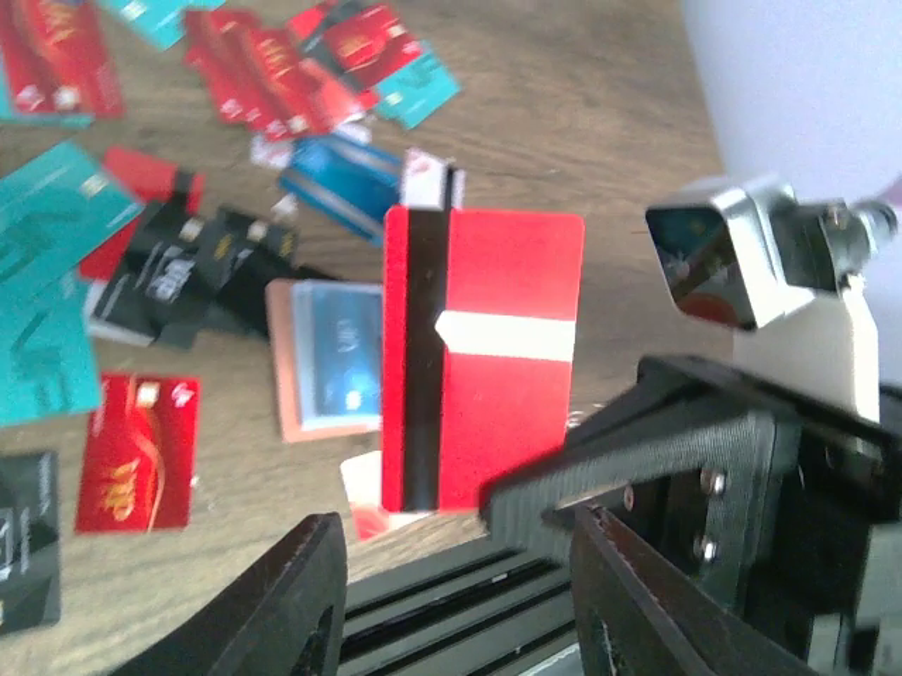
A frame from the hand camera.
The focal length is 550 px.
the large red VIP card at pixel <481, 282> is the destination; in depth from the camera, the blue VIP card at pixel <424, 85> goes closer
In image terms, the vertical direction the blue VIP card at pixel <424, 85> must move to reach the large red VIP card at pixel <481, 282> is down.
